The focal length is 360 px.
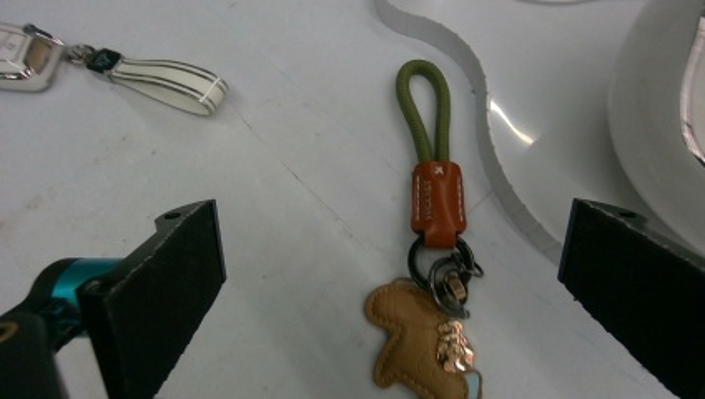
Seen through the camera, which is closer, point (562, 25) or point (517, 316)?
point (517, 316)

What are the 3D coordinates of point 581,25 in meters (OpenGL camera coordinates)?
(0.122, 0.092, -0.190)

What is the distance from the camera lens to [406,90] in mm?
190

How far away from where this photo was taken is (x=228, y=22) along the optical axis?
220mm

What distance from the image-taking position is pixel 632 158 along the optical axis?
12.6cm

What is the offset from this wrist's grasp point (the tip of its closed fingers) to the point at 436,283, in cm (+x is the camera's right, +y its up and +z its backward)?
(2.6, -2.8, -3.6)

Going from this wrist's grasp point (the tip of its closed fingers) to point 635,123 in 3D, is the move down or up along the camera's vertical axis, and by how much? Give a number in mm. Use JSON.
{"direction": "up", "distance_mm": 32}

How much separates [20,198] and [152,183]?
6.7 centimetres

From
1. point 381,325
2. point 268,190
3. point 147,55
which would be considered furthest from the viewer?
point 147,55

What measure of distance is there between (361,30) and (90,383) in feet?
0.709

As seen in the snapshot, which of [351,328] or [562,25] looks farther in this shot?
[562,25]

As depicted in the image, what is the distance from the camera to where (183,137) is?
7.49 inches

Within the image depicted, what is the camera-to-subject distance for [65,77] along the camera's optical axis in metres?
0.210

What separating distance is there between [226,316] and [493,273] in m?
0.117

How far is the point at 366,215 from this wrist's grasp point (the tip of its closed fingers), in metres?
0.057

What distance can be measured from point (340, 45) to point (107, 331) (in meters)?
0.190

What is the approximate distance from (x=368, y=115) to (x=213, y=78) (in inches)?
3.15

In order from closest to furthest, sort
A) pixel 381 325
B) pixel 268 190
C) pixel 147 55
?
pixel 381 325 → pixel 268 190 → pixel 147 55

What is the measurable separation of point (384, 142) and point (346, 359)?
103mm

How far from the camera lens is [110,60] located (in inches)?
7.91

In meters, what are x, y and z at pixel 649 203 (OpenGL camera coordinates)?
(0.109, -0.002, -0.131)

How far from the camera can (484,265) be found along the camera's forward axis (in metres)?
0.159

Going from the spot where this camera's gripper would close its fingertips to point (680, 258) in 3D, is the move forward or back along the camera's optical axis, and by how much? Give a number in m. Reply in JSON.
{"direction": "back", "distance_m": 0.048}

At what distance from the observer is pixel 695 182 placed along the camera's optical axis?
103 millimetres

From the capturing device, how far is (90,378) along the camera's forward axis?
0.144 m

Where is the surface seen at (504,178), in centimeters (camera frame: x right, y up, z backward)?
(6.8, 0.9, -16.2)

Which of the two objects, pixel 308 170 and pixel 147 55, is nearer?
pixel 308 170
